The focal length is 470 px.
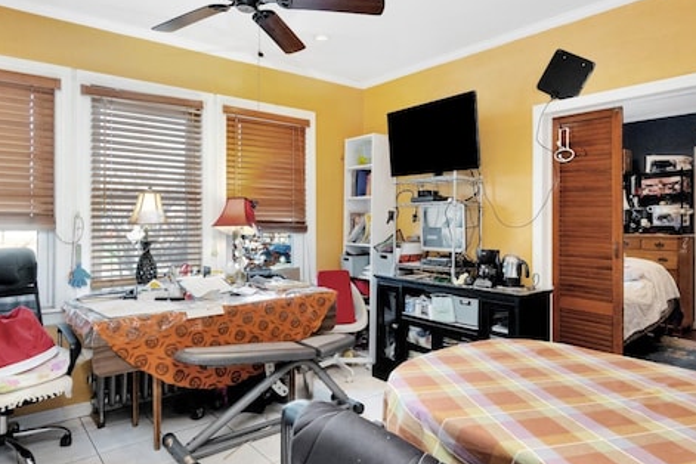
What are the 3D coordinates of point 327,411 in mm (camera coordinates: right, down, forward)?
(-43, 382, 1017)

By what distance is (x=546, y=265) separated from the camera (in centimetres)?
334

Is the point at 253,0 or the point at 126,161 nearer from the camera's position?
the point at 253,0

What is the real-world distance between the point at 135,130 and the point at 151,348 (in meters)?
1.68

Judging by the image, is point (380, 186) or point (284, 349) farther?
point (380, 186)

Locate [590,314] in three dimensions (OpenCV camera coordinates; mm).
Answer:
(1679, 566, 3243)

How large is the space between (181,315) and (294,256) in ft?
5.83

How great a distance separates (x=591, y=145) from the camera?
3.20 meters

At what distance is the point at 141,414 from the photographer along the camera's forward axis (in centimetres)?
336

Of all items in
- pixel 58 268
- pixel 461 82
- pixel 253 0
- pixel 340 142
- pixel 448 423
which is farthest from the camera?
pixel 340 142

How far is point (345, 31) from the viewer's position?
350 centimetres

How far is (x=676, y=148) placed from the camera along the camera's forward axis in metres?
5.46

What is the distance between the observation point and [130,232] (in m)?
3.40

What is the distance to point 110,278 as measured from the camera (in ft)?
11.2

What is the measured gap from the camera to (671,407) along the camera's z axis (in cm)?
115

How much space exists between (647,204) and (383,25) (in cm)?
424

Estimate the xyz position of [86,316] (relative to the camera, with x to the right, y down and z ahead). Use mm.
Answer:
(-1436, 466, 2655)

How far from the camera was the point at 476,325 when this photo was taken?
337 centimetres

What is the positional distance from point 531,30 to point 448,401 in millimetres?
3022

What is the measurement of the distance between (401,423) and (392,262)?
2.90 metres

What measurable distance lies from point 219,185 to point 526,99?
2.46 m

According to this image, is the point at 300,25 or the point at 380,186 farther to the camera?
the point at 380,186

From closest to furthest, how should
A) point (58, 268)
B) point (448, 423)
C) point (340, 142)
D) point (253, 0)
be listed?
point (448, 423) < point (253, 0) < point (58, 268) < point (340, 142)
